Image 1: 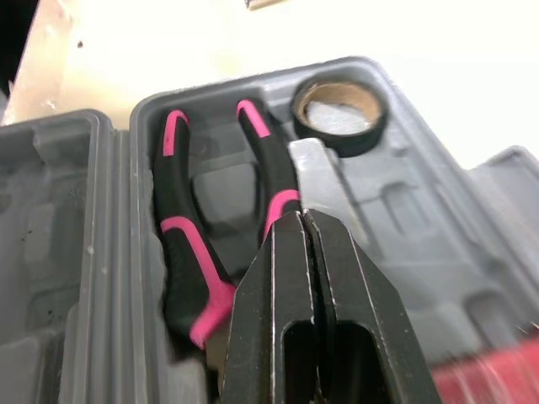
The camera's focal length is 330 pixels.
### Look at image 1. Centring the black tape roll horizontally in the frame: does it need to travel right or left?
left

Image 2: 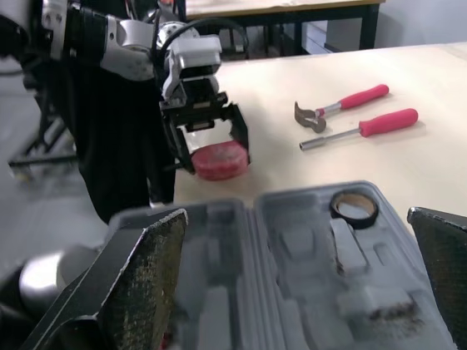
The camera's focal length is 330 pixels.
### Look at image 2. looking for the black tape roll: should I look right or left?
right

